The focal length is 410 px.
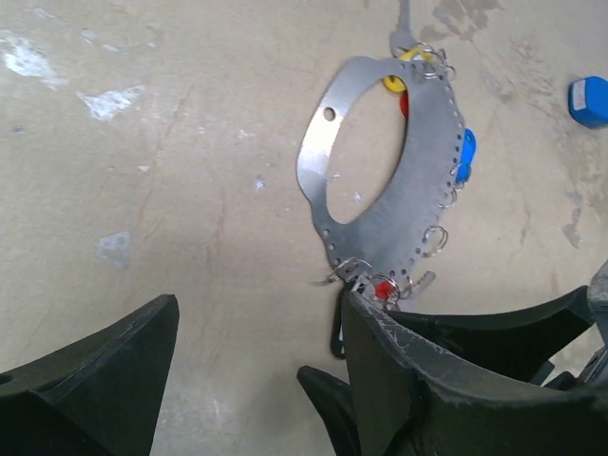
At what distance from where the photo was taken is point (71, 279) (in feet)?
0.580

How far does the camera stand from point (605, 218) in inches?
17.66

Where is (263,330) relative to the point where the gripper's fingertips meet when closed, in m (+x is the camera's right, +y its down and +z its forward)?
(-0.007, 0.031, 0.079)

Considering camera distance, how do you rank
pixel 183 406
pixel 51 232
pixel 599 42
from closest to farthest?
pixel 51 232 → pixel 183 406 → pixel 599 42

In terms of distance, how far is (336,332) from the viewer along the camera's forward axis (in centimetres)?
25.2

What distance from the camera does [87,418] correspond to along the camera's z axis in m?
0.074

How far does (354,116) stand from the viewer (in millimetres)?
271

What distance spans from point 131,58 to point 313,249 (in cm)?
14.2

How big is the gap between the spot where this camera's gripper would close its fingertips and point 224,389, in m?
0.092

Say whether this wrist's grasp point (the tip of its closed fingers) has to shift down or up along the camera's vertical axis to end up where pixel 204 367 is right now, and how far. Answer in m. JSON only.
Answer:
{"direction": "down", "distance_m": 0.045}

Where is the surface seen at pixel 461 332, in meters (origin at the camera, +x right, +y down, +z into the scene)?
(0.077, 0.051, 0.203)

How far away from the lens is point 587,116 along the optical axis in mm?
416

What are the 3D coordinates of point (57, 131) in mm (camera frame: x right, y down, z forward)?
(-111, -43, 177)

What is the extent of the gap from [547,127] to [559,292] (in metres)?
0.155

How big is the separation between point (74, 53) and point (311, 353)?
0.200m

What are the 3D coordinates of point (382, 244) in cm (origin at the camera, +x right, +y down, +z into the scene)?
(5.2, 1.1, 27.6)

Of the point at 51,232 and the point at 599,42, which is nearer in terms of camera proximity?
the point at 51,232

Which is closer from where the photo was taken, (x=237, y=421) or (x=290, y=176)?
(x=237, y=421)

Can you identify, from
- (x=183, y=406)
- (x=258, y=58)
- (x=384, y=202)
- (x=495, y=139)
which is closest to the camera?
(x=183, y=406)

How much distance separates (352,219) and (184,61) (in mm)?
136

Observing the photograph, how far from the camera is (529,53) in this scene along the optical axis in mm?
390

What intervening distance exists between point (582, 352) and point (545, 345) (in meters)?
0.282

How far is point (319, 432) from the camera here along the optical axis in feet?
0.794

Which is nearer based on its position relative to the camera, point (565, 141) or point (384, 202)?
point (384, 202)

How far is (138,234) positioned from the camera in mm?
194

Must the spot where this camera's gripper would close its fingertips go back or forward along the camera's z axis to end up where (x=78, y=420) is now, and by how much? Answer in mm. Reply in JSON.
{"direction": "back", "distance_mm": 77}

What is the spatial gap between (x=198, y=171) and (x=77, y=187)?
5.8 cm
